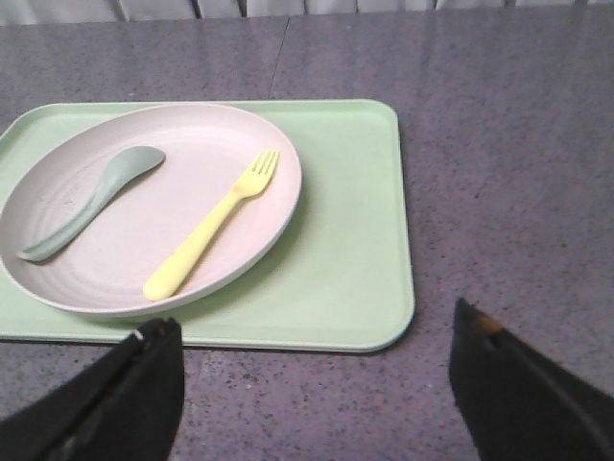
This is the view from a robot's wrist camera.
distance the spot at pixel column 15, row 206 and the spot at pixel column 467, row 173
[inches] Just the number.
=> 13.9
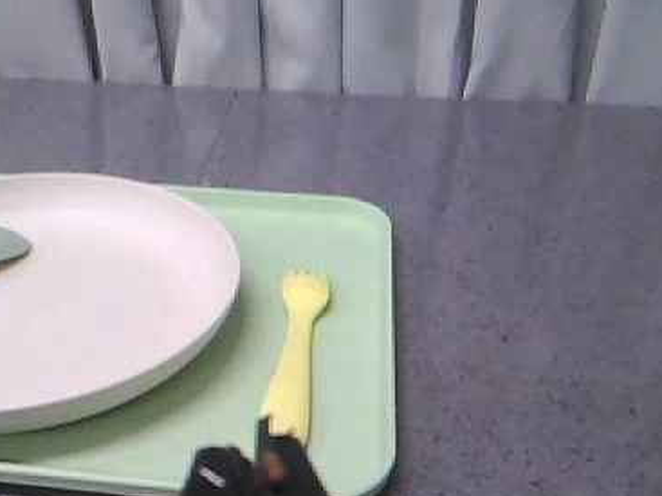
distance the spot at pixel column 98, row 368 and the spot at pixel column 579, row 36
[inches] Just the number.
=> 20.3
